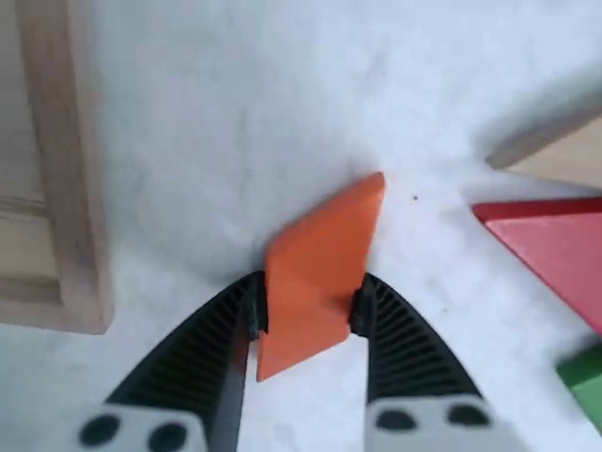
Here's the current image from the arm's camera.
1. camera to the spot at (394, 280) distance pls
1: 135 millimetres
2: 209 millimetres
1
2. Which is farther from the spot the photo was taken from, the spot at (37, 99) or the spot at (93, 425)?
1: the spot at (93, 425)
2: the spot at (37, 99)
2
3. What's the range from the camera to the spot at (465, 19)?
1: 67 millimetres
2: 46 millimetres
3: 140 millimetres
4: 97 millimetres
4
